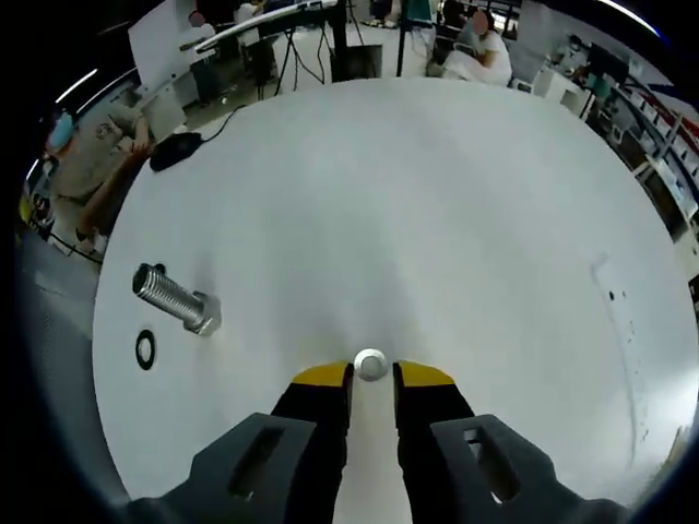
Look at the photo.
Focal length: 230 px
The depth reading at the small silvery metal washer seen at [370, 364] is 0.121 metres.
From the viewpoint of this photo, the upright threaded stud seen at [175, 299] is 0.098 metres away.
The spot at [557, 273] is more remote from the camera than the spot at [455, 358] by 0.023 metres.
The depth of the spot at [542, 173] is 0.207 metres.
